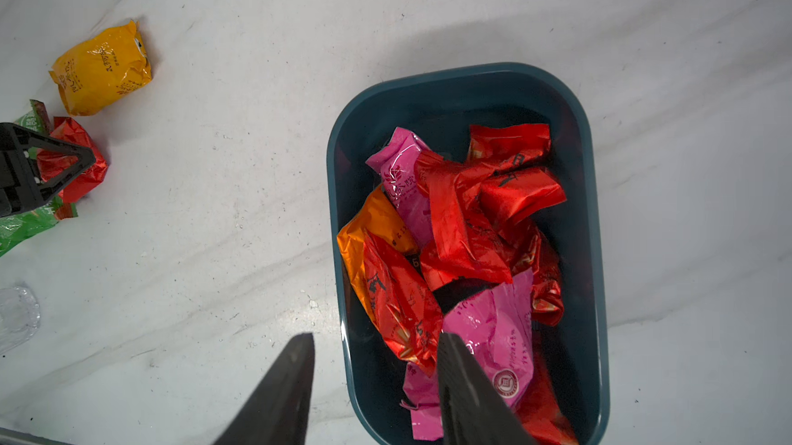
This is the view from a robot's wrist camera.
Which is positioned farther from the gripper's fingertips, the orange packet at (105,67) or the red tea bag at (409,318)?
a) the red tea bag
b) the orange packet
b
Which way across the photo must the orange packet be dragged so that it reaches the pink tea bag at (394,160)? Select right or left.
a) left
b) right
b
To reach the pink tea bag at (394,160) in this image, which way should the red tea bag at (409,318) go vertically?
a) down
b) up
b
